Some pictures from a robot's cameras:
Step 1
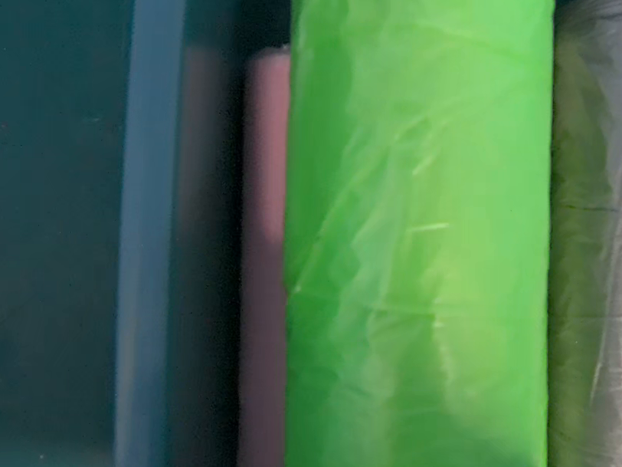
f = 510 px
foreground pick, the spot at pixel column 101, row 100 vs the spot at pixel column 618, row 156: the spot at pixel column 618, row 156
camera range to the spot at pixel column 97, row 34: 15.3 centimetres
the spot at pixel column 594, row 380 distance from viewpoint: 11.9 centimetres
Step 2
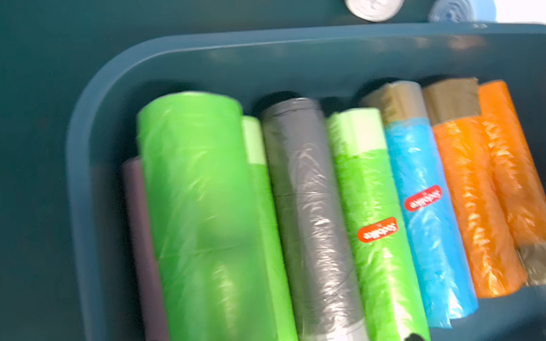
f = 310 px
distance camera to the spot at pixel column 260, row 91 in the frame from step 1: 11.5 centimetres
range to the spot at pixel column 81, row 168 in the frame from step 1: 15.5 centimetres
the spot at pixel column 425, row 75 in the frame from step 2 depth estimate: 23.7 centimetres
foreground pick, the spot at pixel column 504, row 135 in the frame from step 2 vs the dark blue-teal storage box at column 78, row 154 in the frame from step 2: the dark blue-teal storage box at column 78, row 154 in the frame from step 2
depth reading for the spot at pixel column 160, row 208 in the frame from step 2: 12.4 centimetres
